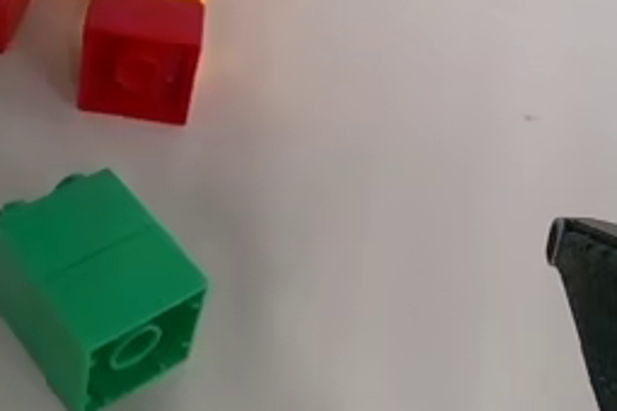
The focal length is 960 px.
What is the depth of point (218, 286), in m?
0.230
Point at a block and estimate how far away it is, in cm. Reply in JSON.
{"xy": [100, 296], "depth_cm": 18.5}
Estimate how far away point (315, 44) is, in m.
0.292
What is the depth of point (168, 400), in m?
0.209
